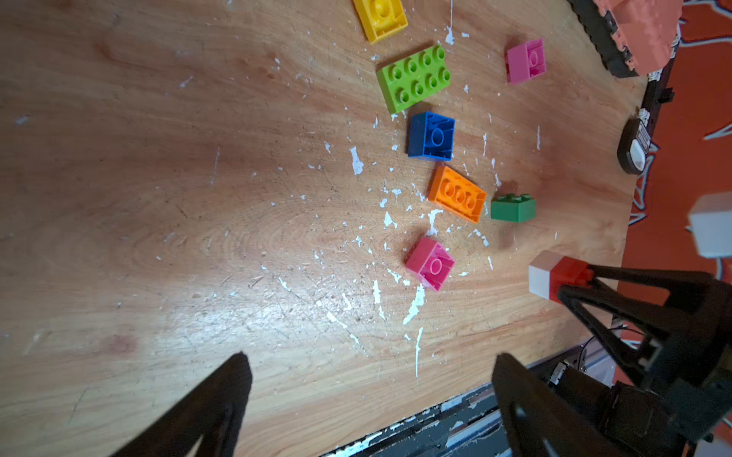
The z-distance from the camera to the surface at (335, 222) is 19.4 centimeters.
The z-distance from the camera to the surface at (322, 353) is 20.2 centimeters.
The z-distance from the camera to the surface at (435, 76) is 20.8 centimeters.
